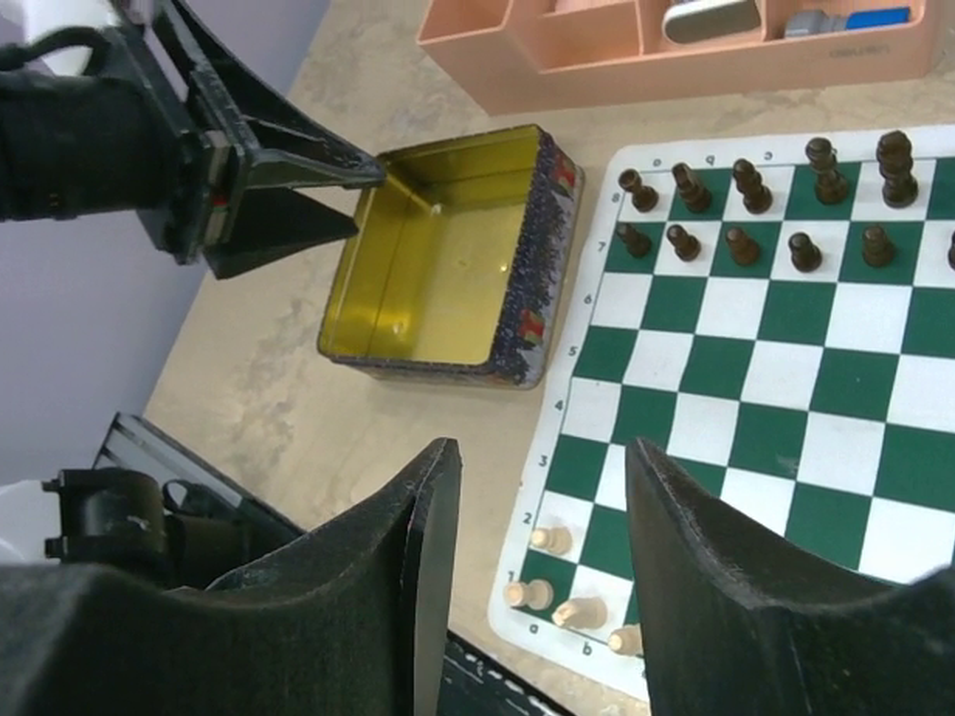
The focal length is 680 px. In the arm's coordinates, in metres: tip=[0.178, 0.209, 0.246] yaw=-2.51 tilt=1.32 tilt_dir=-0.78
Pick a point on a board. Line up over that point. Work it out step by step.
Board: at (926, 411)
Spot straight below the gripper: (796, 560)
Error right in the image ~ 0.071 m
Error up in the image ~ 0.065 m
Image right, in the arm's axes = (cos(yaw), sin(yaw)) = (cos(-2.51), sin(-2.51)) = (-0.807, -0.590)
Image up, in the arm's axes = (-sin(yaw), cos(yaw)) = (0.590, -0.807)
Move = error right * image right + error up * image up = 0.071 * (-0.807, -0.590) + 0.065 * (0.590, -0.807) = (-0.019, -0.094) m
Goal = tip + move = (0.178, 0.209) + (-0.019, -0.094) = (0.159, 0.115) m
Length of the move = sqrt((-0.019)**2 + (-0.094)**2) = 0.096 m
Already lined up (within 0.02 m)? 0.096 >= 0.02, so no
